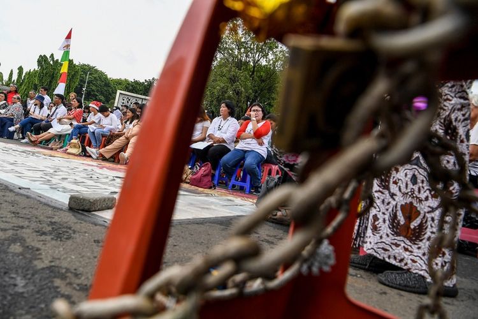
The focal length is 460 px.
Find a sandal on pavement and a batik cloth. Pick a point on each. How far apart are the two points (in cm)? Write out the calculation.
Sandal on pavement: pixel (412, 283), depth ≈ 150.8 cm
Batik cloth: pixel (415, 196), depth ≈ 152.0 cm
Gap in the image plane ≈ 28.2 cm
Depth gap = 152.0 − 150.8 = 1.2 cm
Straight-line distance = √(gap in the image plane² + depth gap²) = √(28.2² + 1.2²) = 28.2 cm
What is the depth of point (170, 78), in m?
0.84
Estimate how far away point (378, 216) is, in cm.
157.9
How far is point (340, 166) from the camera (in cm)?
66.8
